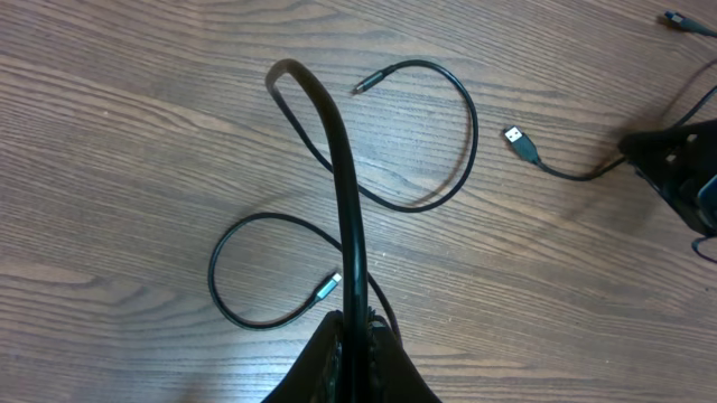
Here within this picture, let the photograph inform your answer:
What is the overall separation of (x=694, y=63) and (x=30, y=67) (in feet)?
2.092

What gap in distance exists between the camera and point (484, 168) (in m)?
0.362

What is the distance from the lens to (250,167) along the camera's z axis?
0.327 m

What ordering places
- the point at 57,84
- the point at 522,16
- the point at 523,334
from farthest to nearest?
the point at 523,334, the point at 522,16, the point at 57,84

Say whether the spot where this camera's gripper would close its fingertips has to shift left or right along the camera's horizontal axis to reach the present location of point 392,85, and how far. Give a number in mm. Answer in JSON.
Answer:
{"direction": "right", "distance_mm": 32}

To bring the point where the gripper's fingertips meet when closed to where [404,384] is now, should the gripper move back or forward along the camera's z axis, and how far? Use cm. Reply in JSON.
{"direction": "back", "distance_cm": 3.5}

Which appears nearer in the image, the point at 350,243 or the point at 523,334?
the point at 350,243

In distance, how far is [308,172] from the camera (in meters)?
0.335

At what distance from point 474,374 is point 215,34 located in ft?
1.355

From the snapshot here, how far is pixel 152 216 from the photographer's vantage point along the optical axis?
1.041 ft

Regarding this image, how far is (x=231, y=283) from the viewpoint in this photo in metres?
0.332

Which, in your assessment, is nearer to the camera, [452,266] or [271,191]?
[271,191]

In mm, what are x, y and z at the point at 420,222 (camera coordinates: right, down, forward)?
(60, 20, 356)

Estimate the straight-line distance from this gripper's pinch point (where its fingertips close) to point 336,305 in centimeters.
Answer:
26.3

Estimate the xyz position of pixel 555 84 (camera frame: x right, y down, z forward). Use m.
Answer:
(0.198, -0.119, 0.367)

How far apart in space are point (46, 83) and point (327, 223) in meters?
0.261

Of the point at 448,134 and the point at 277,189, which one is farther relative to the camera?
the point at 448,134

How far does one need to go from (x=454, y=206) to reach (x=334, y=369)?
0.305m

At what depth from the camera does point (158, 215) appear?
318mm

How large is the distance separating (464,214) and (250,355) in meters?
0.246

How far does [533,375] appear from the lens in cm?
38.9

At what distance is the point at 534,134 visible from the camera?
0.368m

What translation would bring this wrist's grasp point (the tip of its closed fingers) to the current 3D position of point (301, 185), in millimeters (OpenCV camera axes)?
(-52, -49, 240)

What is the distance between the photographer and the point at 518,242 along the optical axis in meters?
0.374

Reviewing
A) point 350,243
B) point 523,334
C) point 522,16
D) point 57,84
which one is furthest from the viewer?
point 523,334

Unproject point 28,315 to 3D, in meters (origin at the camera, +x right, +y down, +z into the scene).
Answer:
(-0.283, 0.097, 0.308)

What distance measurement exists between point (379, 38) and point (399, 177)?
5.12 inches
